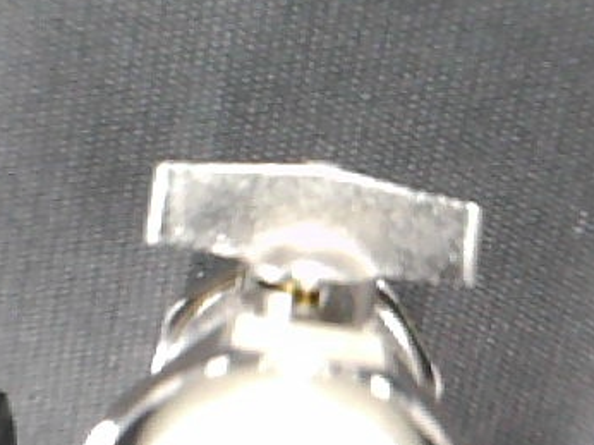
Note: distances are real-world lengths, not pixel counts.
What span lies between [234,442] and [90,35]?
0.108 m

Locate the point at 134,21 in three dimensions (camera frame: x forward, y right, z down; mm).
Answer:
(170, -32, -40)

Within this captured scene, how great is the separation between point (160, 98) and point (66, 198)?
2.9cm

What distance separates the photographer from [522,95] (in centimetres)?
17.0

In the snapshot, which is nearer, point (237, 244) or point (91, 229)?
point (237, 244)

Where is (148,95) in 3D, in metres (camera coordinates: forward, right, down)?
(0.172, -0.030, -0.026)

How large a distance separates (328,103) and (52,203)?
61mm

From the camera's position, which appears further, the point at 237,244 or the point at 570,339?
the point at 570,339

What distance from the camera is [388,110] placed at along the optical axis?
0.172 metres

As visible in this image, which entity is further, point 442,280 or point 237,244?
point 442,280

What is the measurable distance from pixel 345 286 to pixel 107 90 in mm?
81

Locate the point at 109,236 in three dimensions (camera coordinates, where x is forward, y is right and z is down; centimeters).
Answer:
(17.8, -3.9, 0.3)

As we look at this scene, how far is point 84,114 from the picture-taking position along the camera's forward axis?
17.3 centimetres

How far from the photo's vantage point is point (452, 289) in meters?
0.177

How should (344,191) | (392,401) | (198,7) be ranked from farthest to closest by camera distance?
1. (198,7)
2. (344,191)
3. (392,401)

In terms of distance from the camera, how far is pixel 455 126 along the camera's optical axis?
0.172m

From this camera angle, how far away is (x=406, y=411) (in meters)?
0.096

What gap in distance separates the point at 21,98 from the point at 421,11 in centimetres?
8.2

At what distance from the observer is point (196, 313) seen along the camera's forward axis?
6.52 inches

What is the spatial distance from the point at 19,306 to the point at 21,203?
22 millimetres

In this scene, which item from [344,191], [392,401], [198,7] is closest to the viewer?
[392,401]

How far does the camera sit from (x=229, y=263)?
0.173 meters

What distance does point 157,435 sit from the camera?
9.2 cm
